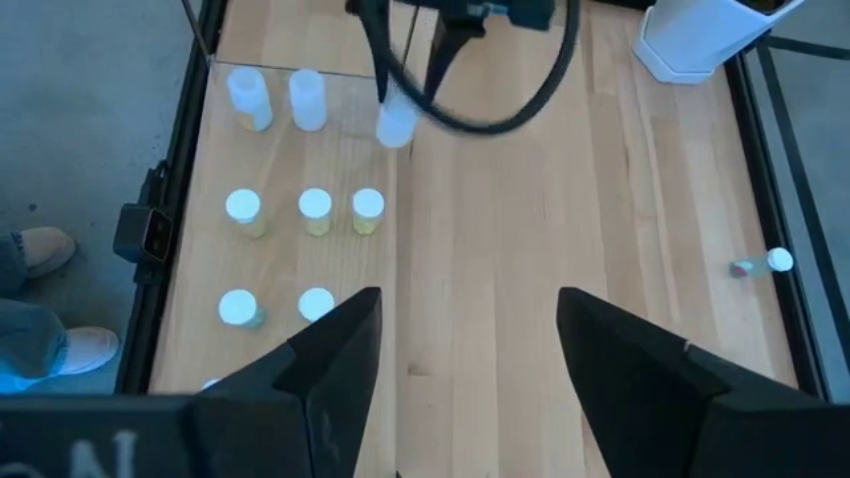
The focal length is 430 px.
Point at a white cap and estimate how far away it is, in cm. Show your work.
Position in the image: (316, 304)
Edges: (302, 313), (329, 292)
Span in pixels = sqrt((329 - 302)**2 + (313 - 292)**2) = 34 px
True span ~ 2.6 cm
Distance from the camera = focal length * true span / span in pixels = 430 * 2.6 / 34 = 32.9 cm
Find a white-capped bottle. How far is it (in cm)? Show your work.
Position in the image: (308, 101)
Edges: (305, 69), (310, 130)
Span in pixels = sqrt((310 - 305)**2 + (130 - 69)**2) = 61 px
True span ~ 6.1 cm
Distance from the camera = focal length * true span / span in pixels = 430 * 6.1 / 61 = 43.0 cm
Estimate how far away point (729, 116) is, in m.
0.628
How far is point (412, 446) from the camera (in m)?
0.415
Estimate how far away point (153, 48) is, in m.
1.404
